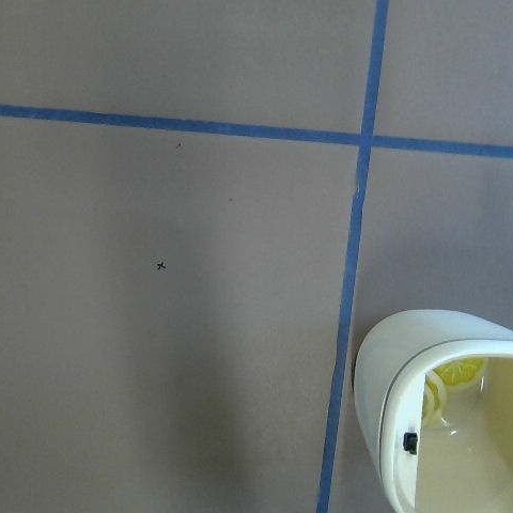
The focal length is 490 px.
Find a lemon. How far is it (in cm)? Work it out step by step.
Pixel: (461, 374)
Opposite edges: (440, 379), (484, 370)
Apparent size = √((484 − 440)² + (379 − 370)²) = 45 px
Real size ≈ 3.9 cm
Distance = focal length × real size / apparent size = 490 × 3.9 / 45 = 42.5 cm
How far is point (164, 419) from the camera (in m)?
0.452
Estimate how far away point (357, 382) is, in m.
0.406
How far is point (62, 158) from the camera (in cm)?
43.2
